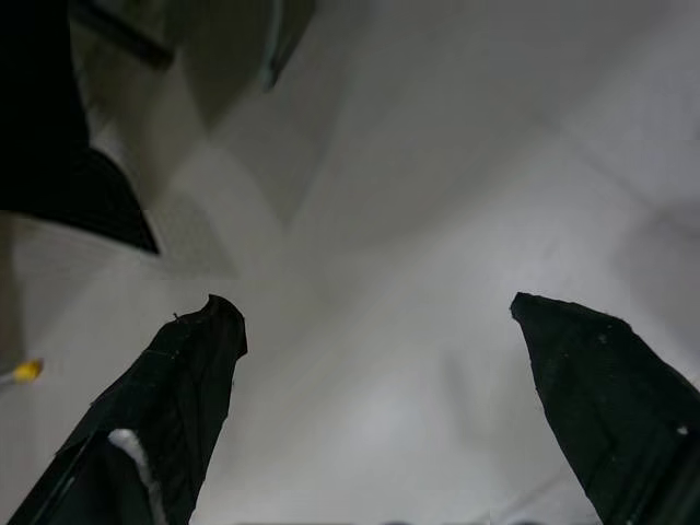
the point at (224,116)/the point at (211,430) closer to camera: point at (211,430)
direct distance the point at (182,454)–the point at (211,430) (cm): 1.2
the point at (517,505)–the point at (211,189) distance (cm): 62.0
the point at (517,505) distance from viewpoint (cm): 35.4
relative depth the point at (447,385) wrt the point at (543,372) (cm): 32.0
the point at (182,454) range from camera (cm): 7.2
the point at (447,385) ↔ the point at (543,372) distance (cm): 33.6
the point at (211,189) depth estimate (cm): 74.2
